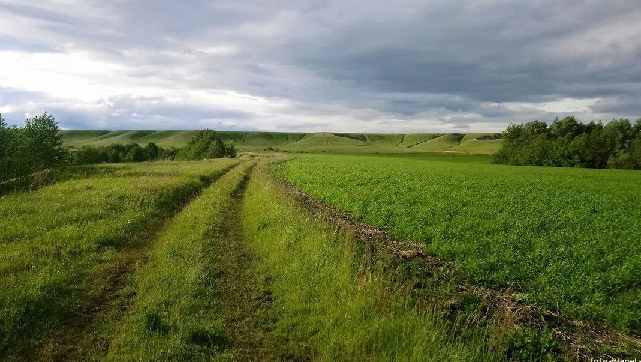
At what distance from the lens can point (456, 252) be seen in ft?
29.4

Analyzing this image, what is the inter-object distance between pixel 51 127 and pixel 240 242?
3626 centimetres

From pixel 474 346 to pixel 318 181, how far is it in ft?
64.7

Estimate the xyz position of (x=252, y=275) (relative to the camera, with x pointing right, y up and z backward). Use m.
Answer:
(-1.63, -2.22, -7.47)

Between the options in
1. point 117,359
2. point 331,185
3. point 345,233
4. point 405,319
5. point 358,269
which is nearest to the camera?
point 117,359

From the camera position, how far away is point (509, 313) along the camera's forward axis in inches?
234

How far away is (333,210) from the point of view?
1483 centimetres

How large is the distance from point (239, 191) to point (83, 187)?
27.6 ft

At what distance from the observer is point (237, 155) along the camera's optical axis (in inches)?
3099

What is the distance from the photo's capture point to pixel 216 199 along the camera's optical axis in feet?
50.3

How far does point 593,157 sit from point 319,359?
89.2m

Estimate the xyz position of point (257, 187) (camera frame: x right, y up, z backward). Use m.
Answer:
(-4.15, -0.38, -20.29)

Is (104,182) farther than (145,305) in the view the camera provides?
Yes

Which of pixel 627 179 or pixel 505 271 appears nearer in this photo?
pixel 505 271

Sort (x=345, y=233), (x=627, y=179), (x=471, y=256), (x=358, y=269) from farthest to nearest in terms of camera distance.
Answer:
(x=627, y=179), (x=345, y=233), (x=471, y=256), (x=358, y=269)

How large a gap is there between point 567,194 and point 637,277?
16.1 m

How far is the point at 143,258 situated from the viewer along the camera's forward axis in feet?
26.6

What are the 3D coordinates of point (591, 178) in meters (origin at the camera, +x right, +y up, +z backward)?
(28.70, 0.31, -35.21)

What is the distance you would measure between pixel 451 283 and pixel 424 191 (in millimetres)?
13238

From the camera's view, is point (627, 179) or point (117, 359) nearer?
point (117, 359)

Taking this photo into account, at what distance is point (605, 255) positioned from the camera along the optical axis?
9210 millimetres

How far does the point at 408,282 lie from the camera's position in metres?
7.02

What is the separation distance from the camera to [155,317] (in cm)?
505
